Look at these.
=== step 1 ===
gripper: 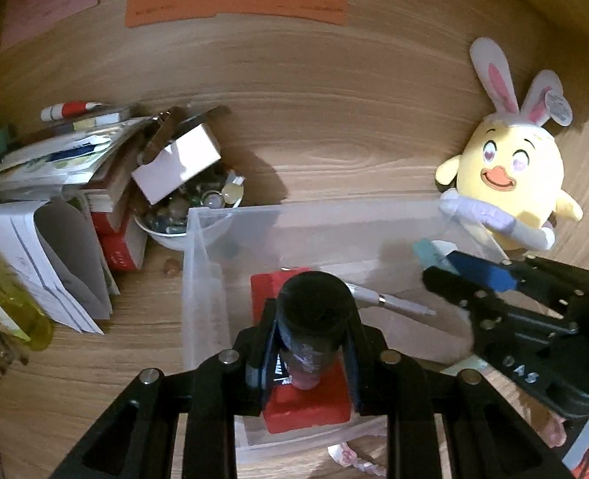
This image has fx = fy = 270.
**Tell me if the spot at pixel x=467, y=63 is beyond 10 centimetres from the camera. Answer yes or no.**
yes

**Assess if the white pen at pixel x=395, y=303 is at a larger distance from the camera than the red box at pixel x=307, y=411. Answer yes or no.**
yes

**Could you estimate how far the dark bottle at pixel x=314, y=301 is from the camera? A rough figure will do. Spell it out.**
ten centimetres

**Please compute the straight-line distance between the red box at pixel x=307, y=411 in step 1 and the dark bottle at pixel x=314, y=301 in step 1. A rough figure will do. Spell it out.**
nine centimetres

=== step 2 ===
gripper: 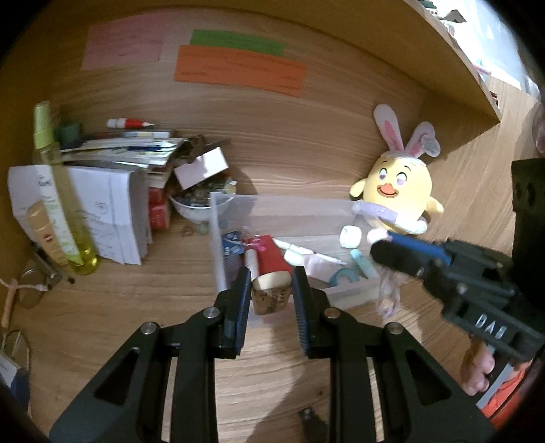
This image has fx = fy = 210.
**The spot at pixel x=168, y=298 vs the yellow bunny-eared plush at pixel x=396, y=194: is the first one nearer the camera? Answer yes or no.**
yes

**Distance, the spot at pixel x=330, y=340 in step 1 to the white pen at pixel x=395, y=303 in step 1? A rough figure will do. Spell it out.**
fifteen centimetres

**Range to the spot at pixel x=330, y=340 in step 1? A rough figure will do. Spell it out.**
nine centimetres

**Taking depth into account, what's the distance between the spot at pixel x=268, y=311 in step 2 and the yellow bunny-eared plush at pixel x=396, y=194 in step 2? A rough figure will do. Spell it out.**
thirty-five centimetres

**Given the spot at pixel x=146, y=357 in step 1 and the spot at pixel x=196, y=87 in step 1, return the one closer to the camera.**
the spot at pixel x=146, y=357 in step 1

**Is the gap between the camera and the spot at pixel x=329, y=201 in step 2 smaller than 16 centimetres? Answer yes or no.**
no

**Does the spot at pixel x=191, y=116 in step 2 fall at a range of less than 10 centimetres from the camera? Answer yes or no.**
no

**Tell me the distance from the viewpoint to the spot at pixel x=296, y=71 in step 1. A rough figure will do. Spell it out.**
twenty-three centimetres

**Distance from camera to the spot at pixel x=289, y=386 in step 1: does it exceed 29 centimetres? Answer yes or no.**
no

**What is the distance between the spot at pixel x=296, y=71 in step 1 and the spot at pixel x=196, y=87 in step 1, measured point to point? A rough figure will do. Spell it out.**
ten centimetres

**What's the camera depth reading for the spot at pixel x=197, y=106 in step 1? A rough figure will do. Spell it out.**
twenty-three centimetres

